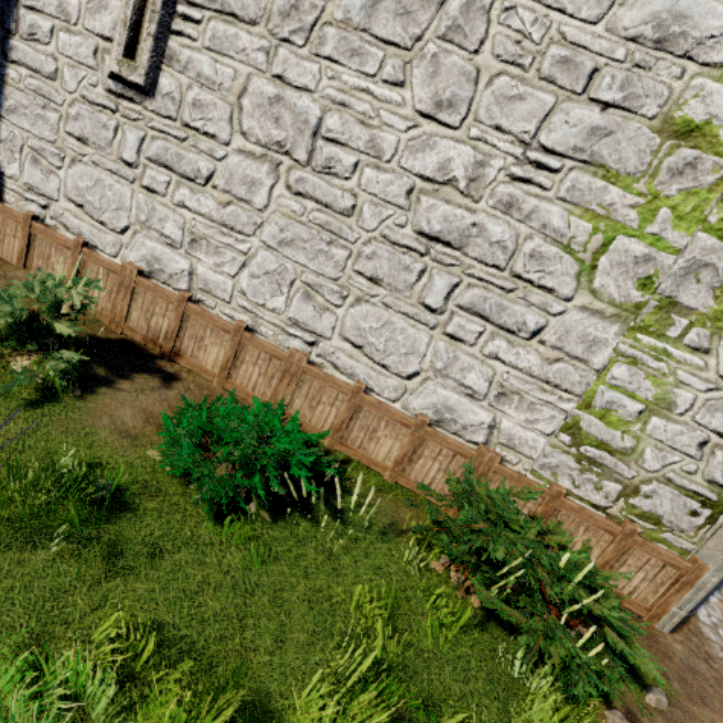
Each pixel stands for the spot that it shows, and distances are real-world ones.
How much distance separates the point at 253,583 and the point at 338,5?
6.67 m

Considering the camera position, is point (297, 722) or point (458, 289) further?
point (458, 289)

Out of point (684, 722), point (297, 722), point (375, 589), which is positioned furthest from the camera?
point (684, 722)

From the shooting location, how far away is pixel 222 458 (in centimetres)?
503

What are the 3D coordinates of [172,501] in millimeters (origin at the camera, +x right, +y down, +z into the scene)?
(-2041, 1507, 5074)

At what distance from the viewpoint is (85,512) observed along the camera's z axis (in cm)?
447

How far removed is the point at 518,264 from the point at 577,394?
6.18 feet

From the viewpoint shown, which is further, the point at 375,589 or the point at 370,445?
the point at 370,445

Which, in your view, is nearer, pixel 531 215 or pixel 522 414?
pixel 531 215

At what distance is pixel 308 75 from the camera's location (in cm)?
622

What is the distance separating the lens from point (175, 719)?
126 inches

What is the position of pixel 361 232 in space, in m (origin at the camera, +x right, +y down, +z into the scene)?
(-0.03, -1.75, 6.62)

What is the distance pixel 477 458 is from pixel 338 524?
2189 mm

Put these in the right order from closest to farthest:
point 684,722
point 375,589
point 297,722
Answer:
point 297,722 < point 375,589 < point 684,722

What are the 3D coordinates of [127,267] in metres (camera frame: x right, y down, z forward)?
(-3.66, -1.46, 7.27)

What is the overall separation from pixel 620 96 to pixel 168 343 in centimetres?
672

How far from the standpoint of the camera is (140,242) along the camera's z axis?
24.2 ft

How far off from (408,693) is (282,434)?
2.86 meters

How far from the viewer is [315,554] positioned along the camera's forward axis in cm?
534

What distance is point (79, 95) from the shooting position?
6.93 meters

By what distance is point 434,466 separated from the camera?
714cm

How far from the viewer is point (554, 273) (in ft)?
20.6

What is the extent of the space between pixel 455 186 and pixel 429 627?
505cm
